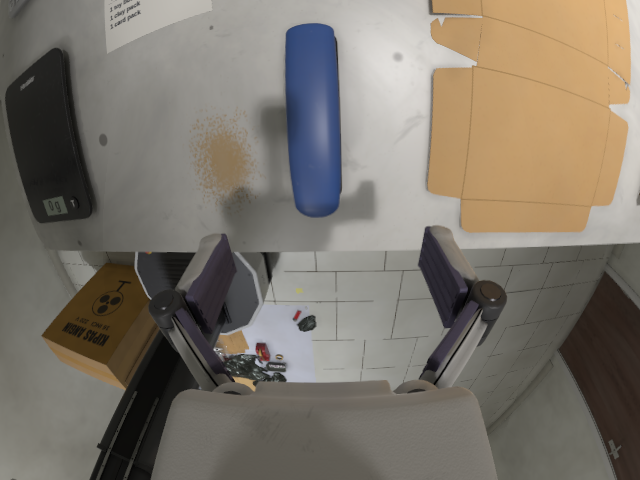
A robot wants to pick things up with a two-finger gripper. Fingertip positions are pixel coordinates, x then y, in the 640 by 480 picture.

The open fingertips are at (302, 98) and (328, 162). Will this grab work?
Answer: No

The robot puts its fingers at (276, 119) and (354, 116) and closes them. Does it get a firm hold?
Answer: Yes

